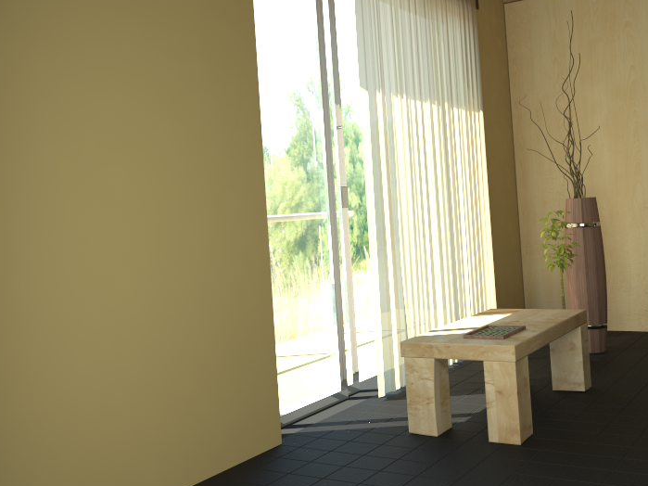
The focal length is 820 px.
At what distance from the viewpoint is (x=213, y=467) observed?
126 inches

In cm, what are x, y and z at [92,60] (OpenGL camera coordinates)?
(-78, 62, -274)

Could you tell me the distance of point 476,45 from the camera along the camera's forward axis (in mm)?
5673

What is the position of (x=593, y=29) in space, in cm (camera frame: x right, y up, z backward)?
(196, 155, -596)

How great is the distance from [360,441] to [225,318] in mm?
813

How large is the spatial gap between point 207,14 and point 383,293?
1.81m

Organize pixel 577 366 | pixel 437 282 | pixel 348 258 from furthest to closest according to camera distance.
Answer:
pixel 437 282 > pixel 348 258 > pixel 577 366

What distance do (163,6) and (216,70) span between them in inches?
14.1

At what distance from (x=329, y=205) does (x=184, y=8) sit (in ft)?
4.88

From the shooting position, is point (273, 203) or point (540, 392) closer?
point (273, 203)

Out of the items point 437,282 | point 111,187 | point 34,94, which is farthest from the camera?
point 437,282

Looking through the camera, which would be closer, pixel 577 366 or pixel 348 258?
pixel 577 366

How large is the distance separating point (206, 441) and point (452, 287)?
2.40 m

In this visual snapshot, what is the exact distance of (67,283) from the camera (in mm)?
2623

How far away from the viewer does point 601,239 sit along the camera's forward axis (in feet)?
17.2

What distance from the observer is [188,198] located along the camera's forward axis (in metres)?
3.13

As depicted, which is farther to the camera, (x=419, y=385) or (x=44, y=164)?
(x=419, y=385)

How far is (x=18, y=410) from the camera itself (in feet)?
8.05

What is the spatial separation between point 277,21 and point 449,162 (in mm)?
1645

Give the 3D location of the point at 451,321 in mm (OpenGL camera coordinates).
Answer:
(783, -478, -5098)

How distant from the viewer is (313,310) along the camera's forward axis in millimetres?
4170

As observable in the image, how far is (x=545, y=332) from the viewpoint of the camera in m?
3.71

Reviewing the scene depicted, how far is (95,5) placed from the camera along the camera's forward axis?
2.76 metres
